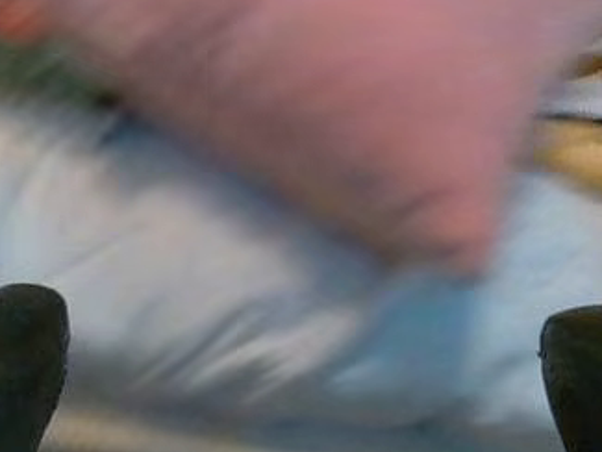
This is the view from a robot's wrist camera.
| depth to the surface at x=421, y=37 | 32.5 centimetres |
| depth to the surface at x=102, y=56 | 37.3 centimetres |
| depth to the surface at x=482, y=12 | 35.5 centimetres |
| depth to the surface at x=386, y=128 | 31.3 centimetres |
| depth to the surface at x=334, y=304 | 36.9 centimetres |
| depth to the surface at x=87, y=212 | 37.0 centimetres |
